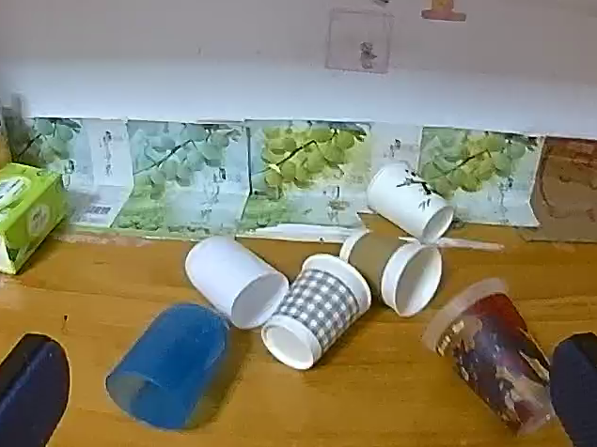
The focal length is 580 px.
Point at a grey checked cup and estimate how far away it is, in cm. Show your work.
Location: (317, 312)
Edge pixels: (271, 354), (353, 267)
Apparent size = √((353 − 271)² + (354 − 267)²) = 120 px
Real size ≈ 10.2 cm
Distance from the camera = focal length × real size / apparent size = 580 × 10.2 / 120 = 49.3 cm
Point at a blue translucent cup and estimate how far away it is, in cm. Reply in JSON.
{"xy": [171, 368], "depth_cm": 40.3}
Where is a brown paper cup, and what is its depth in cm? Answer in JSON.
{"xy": [394, 269], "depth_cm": 50.7}
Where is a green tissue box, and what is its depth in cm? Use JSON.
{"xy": [8, 218], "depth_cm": 55.4}
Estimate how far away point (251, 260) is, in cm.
52.3
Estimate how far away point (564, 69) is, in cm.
62.3
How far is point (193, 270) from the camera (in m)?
0.533
